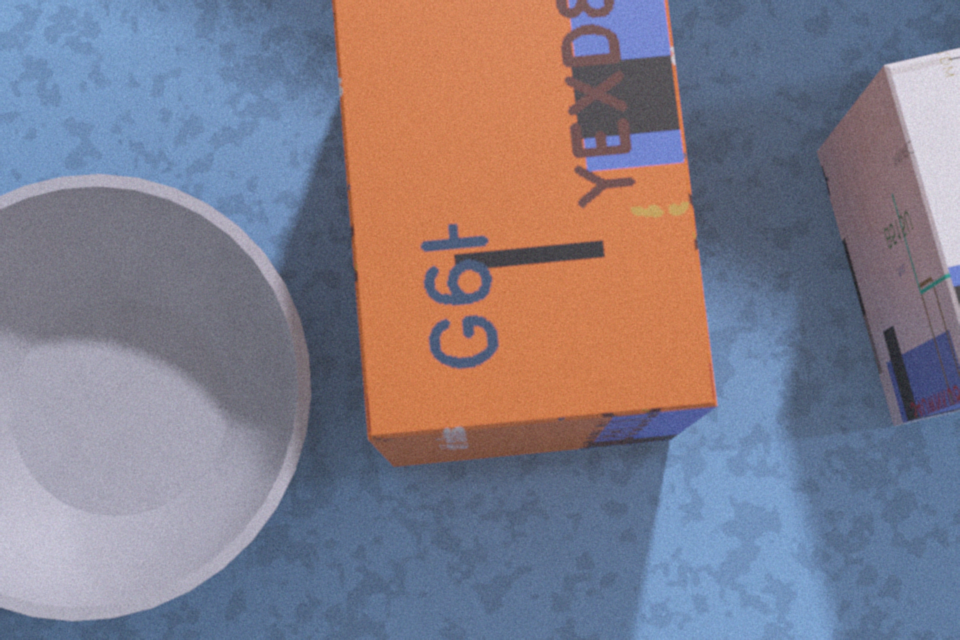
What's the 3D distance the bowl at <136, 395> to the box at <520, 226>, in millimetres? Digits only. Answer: 125
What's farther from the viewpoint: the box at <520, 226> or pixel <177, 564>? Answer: pixel <177, 564>
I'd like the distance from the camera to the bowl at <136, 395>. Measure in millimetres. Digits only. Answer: 371
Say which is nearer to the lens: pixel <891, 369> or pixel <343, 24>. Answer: pixel <343, 24>
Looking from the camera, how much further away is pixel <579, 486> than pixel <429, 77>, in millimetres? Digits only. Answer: 65
